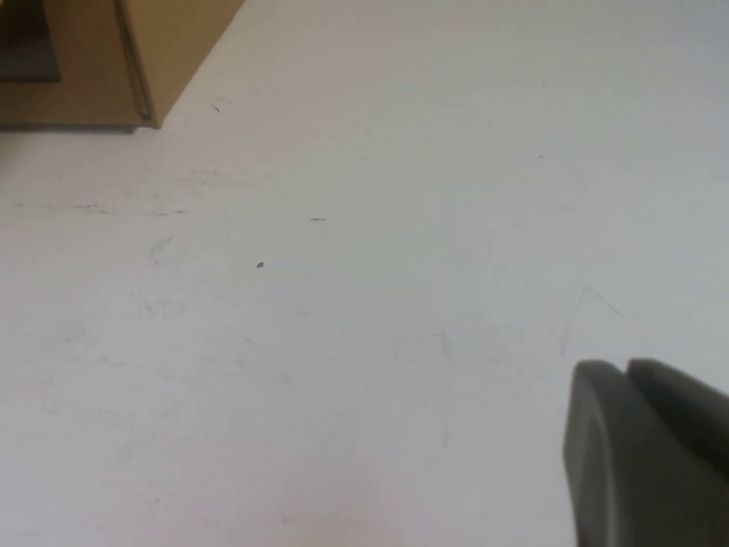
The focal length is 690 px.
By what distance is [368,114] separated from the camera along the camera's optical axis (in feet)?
1.55

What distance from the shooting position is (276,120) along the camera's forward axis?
18.51 inches

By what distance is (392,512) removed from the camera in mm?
242

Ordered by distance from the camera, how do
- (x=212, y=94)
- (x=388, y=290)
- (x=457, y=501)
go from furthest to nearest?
(x=212, y=94), (x=388, y=290), (x=457, y=501)

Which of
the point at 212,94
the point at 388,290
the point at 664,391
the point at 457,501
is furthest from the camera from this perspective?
the point at 212,94

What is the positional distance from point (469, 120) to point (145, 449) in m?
0.31

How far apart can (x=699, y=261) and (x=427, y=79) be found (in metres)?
0.25

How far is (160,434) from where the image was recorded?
270 mm

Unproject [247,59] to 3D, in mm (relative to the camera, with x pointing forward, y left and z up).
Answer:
(549, 85, 176)

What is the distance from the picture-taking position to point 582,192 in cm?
39.4

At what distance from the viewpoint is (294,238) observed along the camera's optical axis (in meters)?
0.37

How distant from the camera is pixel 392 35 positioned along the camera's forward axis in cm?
58.2

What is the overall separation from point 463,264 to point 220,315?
12.2 centimetres

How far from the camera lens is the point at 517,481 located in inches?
9.88

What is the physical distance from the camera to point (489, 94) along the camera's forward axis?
0.49 meters

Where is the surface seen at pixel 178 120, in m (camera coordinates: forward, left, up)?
(0.471, 0.121, 0.110)

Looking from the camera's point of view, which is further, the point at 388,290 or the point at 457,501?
the point at 388,290

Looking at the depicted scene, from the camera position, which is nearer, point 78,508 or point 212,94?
point 78,508

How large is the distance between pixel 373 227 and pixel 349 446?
14.3 centimetres

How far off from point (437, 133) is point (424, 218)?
97 mm

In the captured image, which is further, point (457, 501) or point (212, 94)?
point (212, 94)

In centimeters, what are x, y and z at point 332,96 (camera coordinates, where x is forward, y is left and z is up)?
(49.7, 1.7, 13.3)

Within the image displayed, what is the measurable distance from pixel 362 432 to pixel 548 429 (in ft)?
0.24
